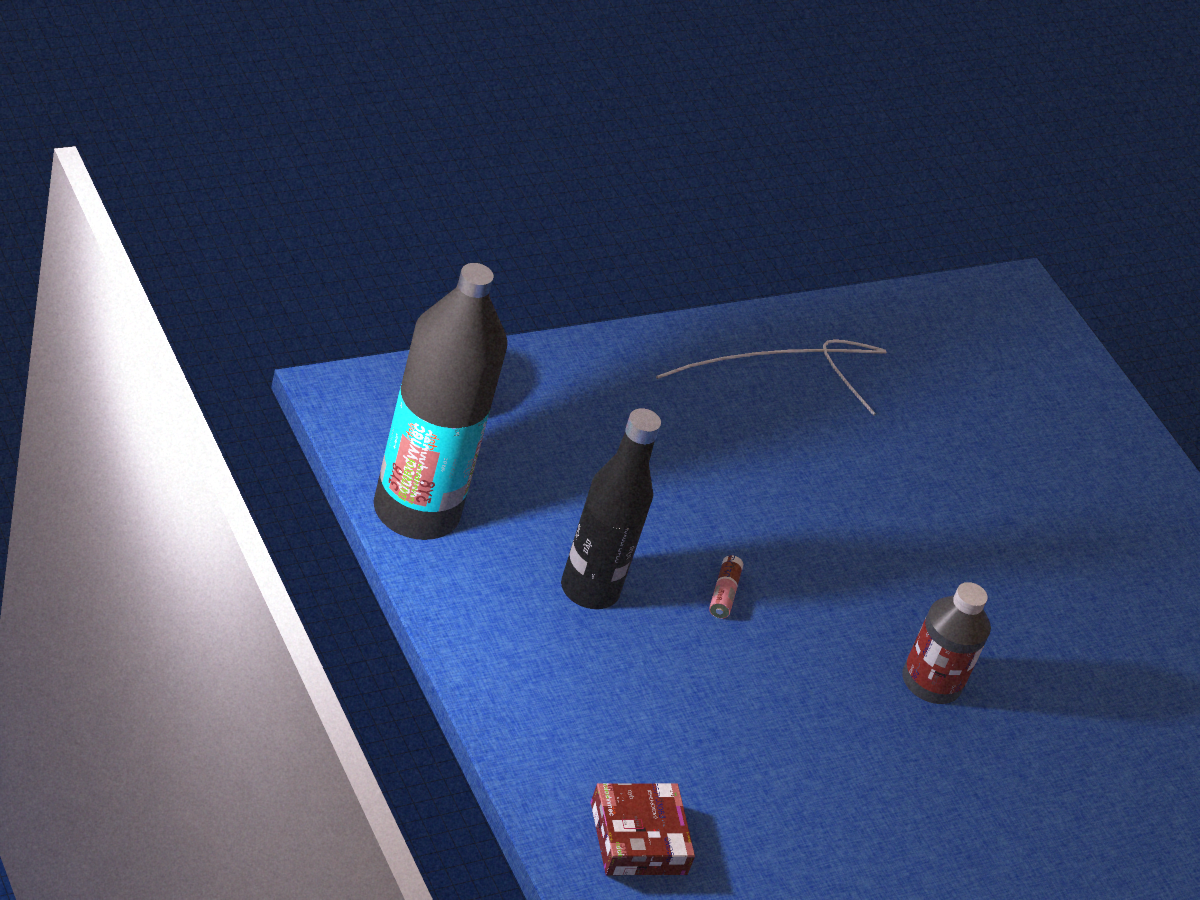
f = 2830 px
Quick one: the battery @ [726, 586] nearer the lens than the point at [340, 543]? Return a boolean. true
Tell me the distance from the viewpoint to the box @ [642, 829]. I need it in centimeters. about 254 centimeters
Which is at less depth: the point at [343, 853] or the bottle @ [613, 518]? the point at [343, 853]
